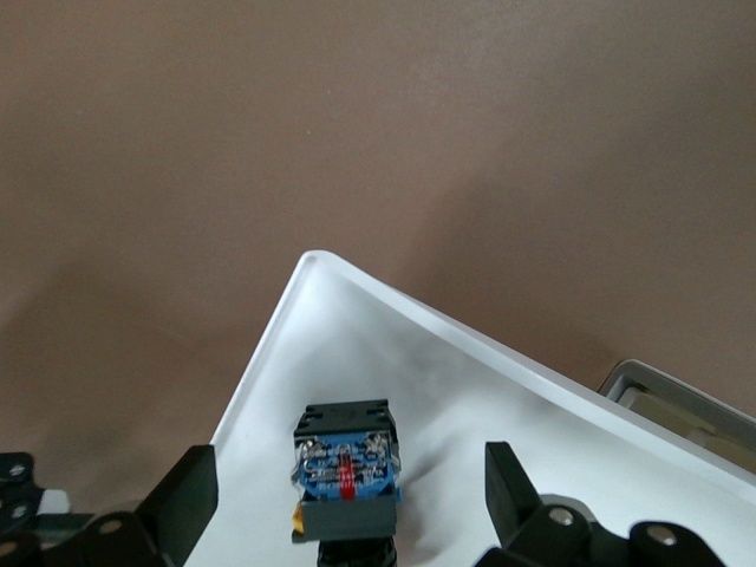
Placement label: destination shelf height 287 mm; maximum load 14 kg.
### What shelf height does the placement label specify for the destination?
The label specifies a destination shelf height of 287 mm.

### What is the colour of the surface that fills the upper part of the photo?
The surface is brown.

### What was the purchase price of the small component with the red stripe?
The purchase price of the component cannot be determined from the photo.

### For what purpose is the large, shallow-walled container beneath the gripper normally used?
It is normally used for holding or carrying items.

